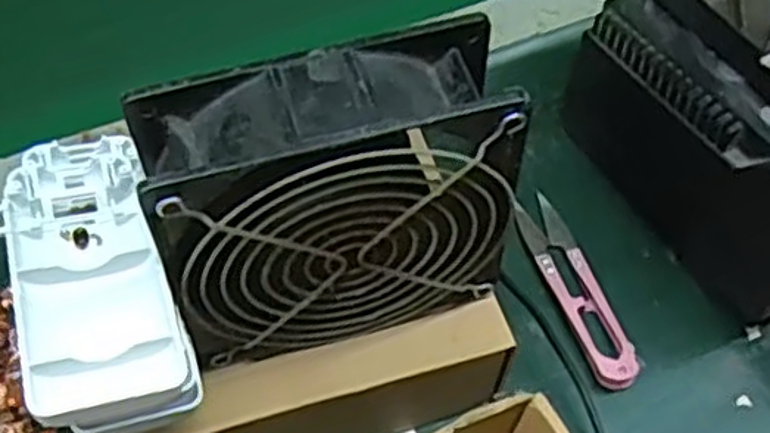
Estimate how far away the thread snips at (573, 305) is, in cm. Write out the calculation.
Opposite edges: (536, 194), (634, 382)
Actual span: about 9.8 cm
Apparent span = sqrt((634 - 536)^2 + (382 - 194)^2) = 212 px
Focal length: about 920 px
Distance from the camera = focal length * actual span / apparent span = 920 * 9.8 / 212 = 42.5 cm
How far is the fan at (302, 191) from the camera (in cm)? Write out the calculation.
Opposite edges: (139, 201), (530, 109)
Actual span: about 13.9 cm
Apparent span = sqrt((530 - 139)^2 + (201 - 109)^2) = 402 px
Distance from the camera = focal length * actual span / apparent span = 920 * 13.9 / 402 = 31.8 cm
